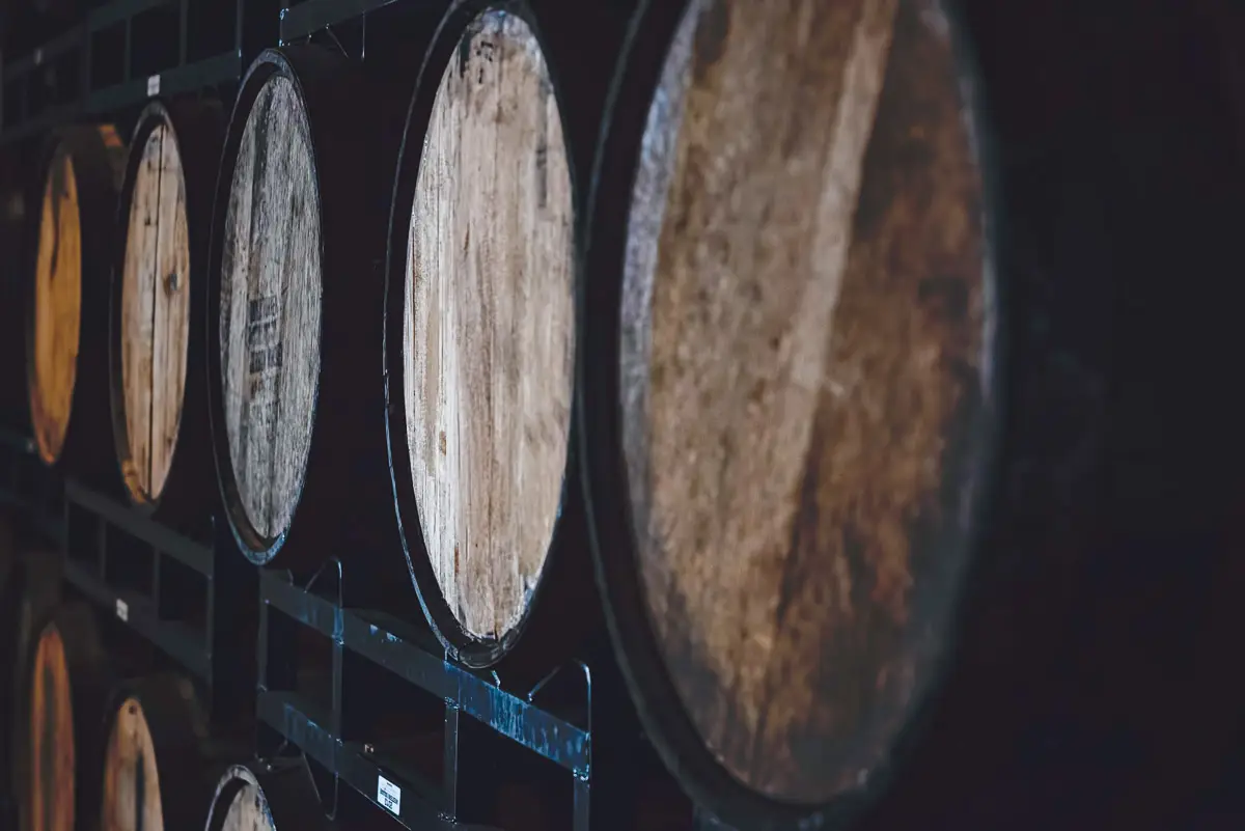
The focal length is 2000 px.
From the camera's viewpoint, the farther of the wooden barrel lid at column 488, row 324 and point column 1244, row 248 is the wooden barrel lid at column 488, row 324.
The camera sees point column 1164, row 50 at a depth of 1.20 m.
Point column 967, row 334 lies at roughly 1.17 m from the camera.
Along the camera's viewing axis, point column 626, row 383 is 1.44 m out.
